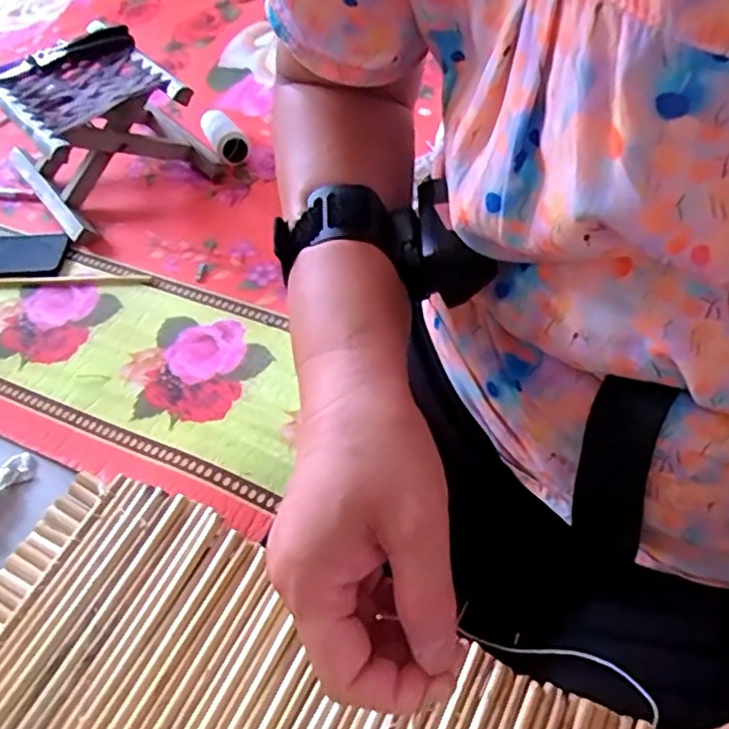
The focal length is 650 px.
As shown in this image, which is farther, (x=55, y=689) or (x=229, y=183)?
(x=229, y=183)

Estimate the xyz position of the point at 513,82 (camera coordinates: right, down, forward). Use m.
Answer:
(0.051, -0.097, 0.223)

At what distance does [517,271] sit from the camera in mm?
305

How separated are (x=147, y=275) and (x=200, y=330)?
13.8cm

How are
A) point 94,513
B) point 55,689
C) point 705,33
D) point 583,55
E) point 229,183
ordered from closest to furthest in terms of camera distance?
point 705,33 → point 583,55 → point 55,689 → point 94,513 → point 229,183

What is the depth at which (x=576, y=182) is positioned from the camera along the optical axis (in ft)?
0.694

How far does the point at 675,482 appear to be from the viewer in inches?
11.55

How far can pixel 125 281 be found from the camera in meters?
0.893

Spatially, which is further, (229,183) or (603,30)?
(229,183)

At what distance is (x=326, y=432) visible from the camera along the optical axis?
0.795 feet

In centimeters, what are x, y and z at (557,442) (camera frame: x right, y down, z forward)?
(9.5, 3.8, 32.3)

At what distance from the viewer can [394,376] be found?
0.252 meters

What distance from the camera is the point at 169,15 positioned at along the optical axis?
1321 millimetres

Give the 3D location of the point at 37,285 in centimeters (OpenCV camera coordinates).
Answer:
(-45.2, -11.0, 88.8)

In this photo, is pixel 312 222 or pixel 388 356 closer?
pixel 388 356

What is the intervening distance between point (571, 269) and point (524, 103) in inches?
3.22

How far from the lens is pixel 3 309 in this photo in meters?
0.860

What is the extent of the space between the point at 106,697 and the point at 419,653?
0.160 m

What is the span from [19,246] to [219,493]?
51.9cm

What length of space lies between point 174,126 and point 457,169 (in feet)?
3.148

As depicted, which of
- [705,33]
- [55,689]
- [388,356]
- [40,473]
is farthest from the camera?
[40,473]

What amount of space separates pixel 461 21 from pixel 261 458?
53.6 cm

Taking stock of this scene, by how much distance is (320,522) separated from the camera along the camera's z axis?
227mm
